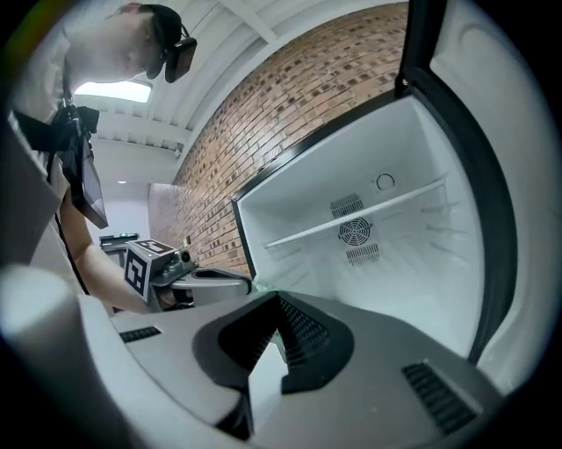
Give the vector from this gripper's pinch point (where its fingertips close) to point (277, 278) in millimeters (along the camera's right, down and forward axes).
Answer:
(6, 75, 193)

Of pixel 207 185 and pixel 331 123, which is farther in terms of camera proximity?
pixel 207 185

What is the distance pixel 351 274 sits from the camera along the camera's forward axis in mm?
331

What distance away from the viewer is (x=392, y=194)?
0.256m

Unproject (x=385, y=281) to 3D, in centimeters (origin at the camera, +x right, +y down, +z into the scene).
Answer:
(28.2, 15.0, 27.3)

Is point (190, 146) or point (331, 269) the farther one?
point (190, 146)

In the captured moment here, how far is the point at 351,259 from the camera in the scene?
1.082 feet

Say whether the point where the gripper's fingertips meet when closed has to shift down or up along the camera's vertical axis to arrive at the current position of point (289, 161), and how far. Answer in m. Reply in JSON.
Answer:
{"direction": "up", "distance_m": 0.157}

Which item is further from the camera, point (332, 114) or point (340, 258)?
point (332, 114)

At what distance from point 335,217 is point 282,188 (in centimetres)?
18.2

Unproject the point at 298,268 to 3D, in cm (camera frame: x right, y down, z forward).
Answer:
(5.9, 12.7, 36.7)

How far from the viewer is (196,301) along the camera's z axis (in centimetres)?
14.2

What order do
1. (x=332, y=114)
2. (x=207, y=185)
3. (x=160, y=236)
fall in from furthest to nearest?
1. (x=160, y=236)
2. (x=207, y=185)
3. (x=332, y=114)

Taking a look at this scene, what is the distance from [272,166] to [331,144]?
0.106 meters

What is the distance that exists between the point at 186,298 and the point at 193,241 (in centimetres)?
135.9

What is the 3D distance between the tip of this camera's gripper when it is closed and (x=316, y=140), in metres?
0.199

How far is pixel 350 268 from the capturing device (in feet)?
1.090

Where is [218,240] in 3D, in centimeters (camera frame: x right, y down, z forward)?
(-45.9, 12.5, 96.8)

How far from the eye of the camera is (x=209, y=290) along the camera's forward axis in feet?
0.487

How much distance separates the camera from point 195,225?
1208 millimetres

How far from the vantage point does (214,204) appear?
966mm

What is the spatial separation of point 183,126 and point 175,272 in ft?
7.064

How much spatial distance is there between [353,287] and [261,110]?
99.0cm

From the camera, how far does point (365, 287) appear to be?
0.307 meters

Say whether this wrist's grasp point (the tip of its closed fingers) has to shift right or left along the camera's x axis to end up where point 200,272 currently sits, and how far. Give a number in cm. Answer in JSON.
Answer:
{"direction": "left", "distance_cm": 12.0}

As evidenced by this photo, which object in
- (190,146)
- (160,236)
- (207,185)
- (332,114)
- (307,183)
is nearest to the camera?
(307,183)

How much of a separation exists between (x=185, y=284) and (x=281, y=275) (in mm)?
219
